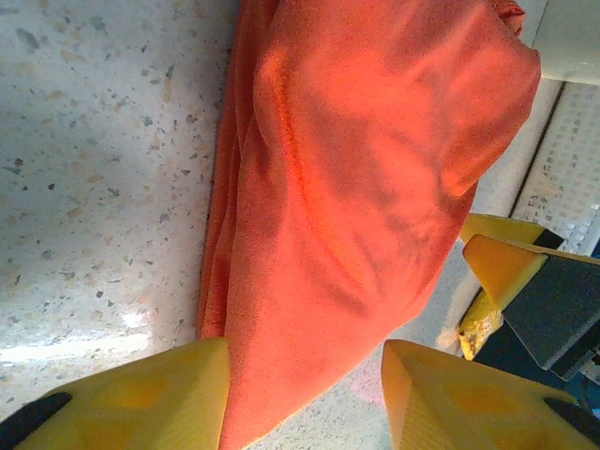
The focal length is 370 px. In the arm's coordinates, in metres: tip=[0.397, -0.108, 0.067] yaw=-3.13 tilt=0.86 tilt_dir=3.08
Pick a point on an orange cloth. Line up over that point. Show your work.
Orange cloth: at (369, 112)
Where the gripper would land: (184, 271)
Gap right in the image ≈ 0.070 m
Gap up in the image ≈ 0.045 m
Image right, in the arm's axes = (cos(yaw), sin(yaw)) = (cos(-3.13), sin(-3.13)) = (-1.000, -0.012)
Image up, in the arm's axes = (-sin(yaw), cos(yaw)) = (0.012, -1.000)
Move = gap right × image right + gap up × image up = 0.070 × (-1.000, -0.012) + 0.045 × (0.012, -1.000) = (-0.069, -0.046) m
New position = tip + move = (0.397, -0.108) + (-0.069, -0.046) = (0.328, -0.154) m
Length of the move = √((-0.069)² + (-0.046)²) = 0.083 m
Lined up before moving (within 0.02 m)? 0.083 ≥ 0.02, so no
